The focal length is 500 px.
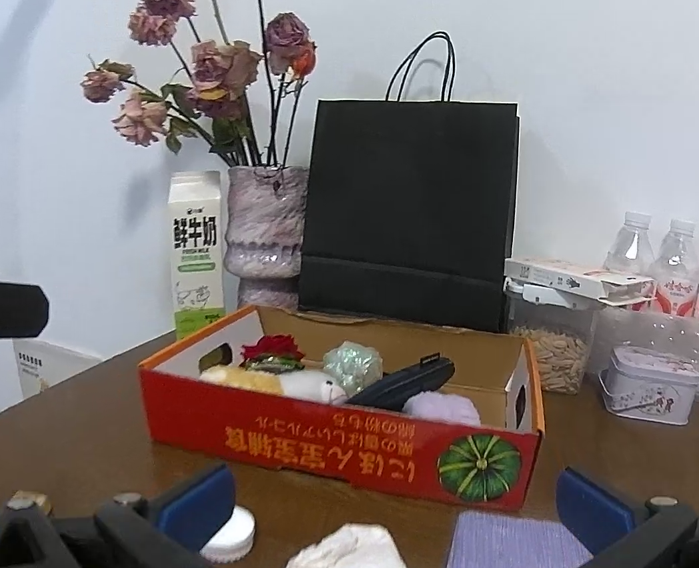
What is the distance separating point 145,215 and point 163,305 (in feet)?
0.557

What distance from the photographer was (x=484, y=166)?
0.510 m

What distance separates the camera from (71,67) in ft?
2.935

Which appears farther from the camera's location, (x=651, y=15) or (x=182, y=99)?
(x=182, y=99)

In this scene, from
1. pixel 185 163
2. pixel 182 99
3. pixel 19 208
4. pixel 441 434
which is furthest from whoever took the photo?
pixel 19 208

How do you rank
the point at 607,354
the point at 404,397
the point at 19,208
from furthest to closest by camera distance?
the point at 19,208 > the point at 607,354 > the point at 404,397

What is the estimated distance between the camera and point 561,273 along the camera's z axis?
1.622 feet

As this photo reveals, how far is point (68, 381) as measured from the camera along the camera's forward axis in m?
0.517

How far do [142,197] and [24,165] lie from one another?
1.527 ft

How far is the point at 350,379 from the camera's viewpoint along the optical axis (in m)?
0.480

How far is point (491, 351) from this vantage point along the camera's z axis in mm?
519

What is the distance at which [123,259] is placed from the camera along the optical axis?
0.907m

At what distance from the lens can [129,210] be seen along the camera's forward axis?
0.879 metres

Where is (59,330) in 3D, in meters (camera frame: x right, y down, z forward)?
(-0.698, 0.087, 1.042)

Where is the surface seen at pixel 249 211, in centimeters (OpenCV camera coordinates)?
(-12.8, -9.4, 62.3)

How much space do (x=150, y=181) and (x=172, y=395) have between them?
58.6 centimetres

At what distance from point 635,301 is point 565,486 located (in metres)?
0.434

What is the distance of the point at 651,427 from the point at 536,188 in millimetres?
328

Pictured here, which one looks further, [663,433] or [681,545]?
[663,433]

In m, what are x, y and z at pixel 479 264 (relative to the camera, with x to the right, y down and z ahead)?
(0.141, -0.023, 0.530)

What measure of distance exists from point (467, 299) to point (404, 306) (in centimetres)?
7.6

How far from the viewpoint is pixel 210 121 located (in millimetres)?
672

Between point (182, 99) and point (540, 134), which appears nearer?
point (540, 134)
